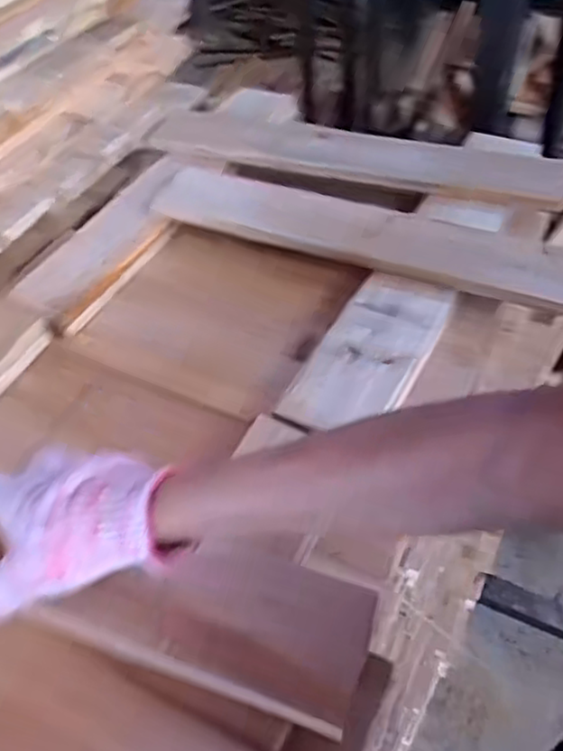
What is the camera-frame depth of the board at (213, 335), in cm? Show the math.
Edge pixels: (66, 341), (362, 270)
Physical size parallel to the image plane ≈ 31.8 cm
Apparent size = √((362 - 66)² + (341 - 270)²) = 304 px
Focal length ≈ 700 px
Distance = focal length · physical size / apparent size = 700 · 31.8 / 304 = 73.2 cm
